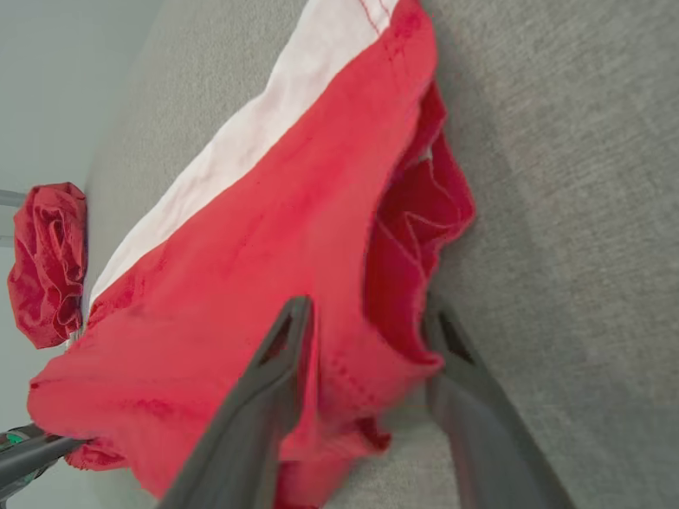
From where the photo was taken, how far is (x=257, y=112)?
7.29 inches

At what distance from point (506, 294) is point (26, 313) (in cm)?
57.3

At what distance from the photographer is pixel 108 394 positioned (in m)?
0.227

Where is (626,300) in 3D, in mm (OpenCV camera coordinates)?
(62, 10, 90)

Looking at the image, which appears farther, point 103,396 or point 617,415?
point 103,396

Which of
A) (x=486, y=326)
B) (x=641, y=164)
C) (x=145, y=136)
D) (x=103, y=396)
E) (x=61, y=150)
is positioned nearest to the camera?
(x=641, y=164)

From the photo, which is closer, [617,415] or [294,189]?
[617,415]

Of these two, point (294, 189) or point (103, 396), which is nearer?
point (294, 189)

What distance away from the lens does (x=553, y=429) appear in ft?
0.336

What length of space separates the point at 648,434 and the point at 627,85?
0.076 m

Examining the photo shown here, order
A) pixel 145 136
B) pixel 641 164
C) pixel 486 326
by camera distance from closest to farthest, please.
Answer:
pixel 641 164, pixel 486 326, pixel 145 136

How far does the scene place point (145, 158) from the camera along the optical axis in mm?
336

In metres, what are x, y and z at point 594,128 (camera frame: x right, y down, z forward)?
(0.058, -0.028, 0.095)

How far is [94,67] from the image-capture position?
2.497 feet

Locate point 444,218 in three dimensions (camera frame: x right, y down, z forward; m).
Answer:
(0.029, -0.010, 0.119)

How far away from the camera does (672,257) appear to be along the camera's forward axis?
84mm

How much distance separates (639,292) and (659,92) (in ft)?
0.137

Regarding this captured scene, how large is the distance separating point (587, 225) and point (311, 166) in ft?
0.314

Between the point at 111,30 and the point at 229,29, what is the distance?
613 mm

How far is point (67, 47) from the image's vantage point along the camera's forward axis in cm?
71.1

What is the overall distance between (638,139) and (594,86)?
1.6 centimetres

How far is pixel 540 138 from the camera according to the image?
0.104 meters

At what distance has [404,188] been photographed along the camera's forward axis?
12.0 cm
